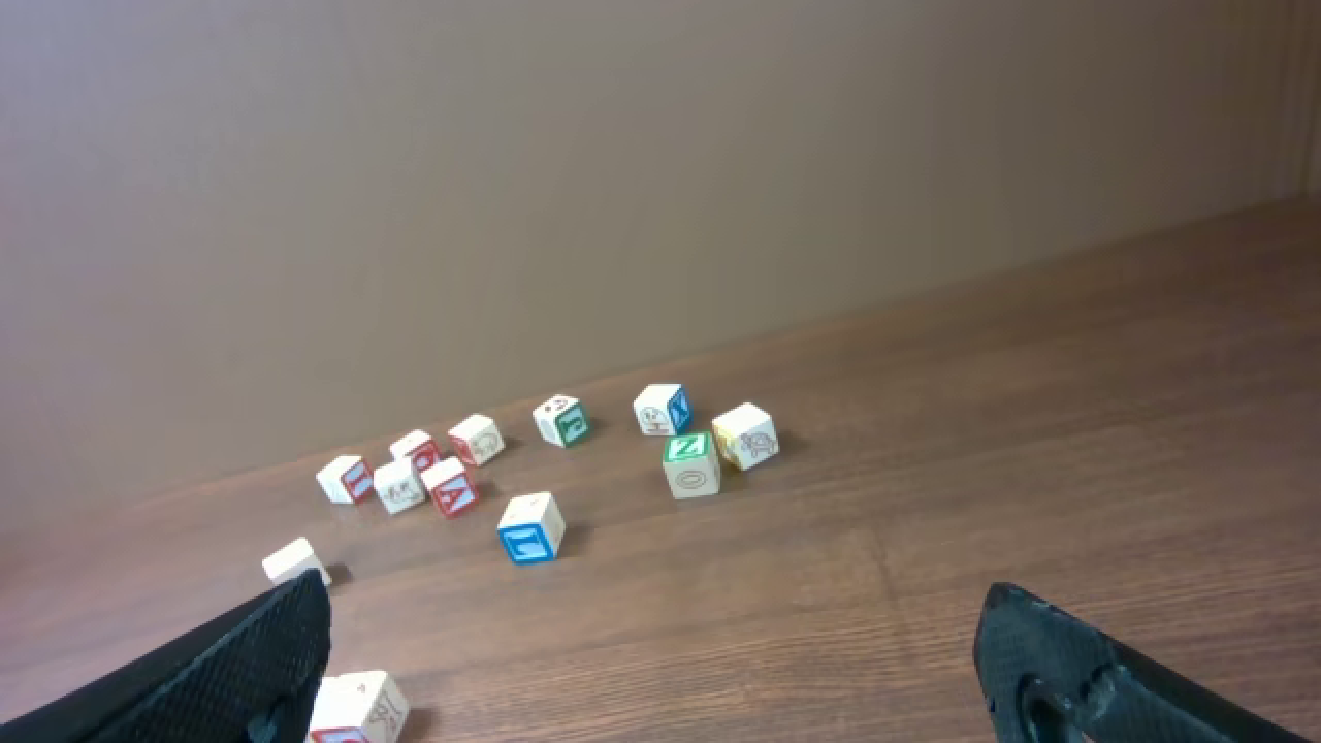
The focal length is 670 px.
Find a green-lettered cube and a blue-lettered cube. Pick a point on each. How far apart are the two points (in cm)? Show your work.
Green-lettered cube: pixel (692, 465), depth ≈ 42.8 cm
Blue-lettered cube: pixel (531, 525), depth ≈ 41.5 cm
Gap in the image plane ≈ 10.7 cm
Depth gap = 42.8 - 41.5 = 1.3 cm
Total distance = √(gap in the image plane² + depth gap²) = √(10.7² + 1.3²) = 10.8 cm
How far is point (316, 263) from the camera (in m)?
0.611
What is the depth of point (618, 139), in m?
0.561
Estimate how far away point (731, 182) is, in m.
0.576
